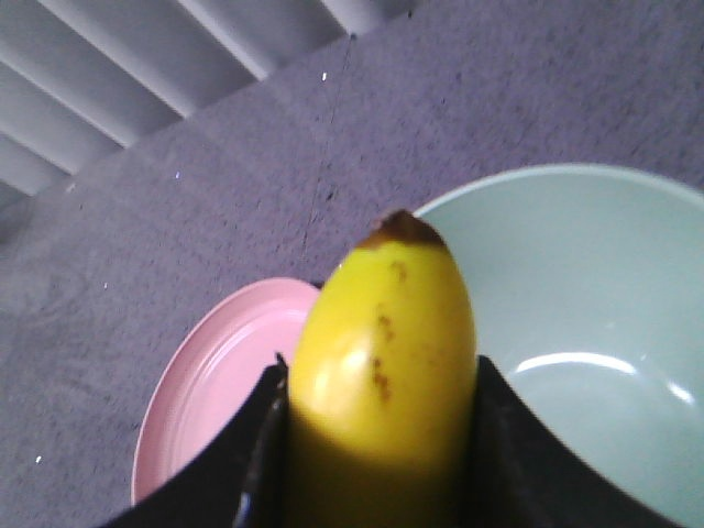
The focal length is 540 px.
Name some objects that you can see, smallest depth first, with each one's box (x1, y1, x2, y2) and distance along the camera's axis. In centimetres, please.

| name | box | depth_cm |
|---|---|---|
| light green bowl | [417, 165, 704, 527] | 24.5 |
| pink plate | [132, 278, 318, 504] | 43.1 |

